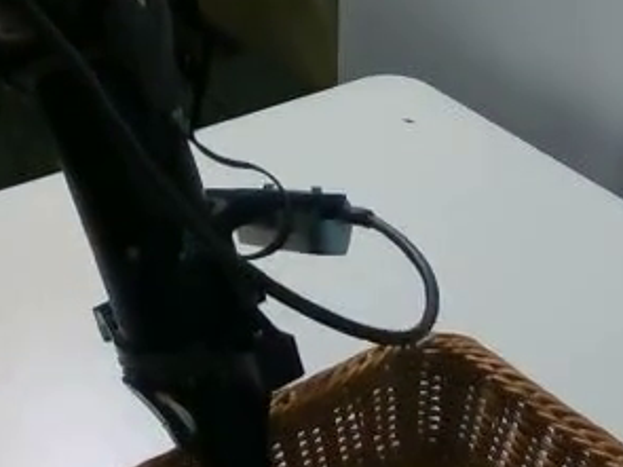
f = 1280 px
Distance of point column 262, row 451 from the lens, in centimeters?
Depth: 58.3 cm.
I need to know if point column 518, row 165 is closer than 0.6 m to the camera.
no
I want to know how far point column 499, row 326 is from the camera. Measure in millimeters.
Depth: 799 mm.
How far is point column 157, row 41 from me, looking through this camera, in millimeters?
I'd say 519 mm.
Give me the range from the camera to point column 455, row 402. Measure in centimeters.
Its depth is about 67.1 cm.
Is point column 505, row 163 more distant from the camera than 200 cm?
no
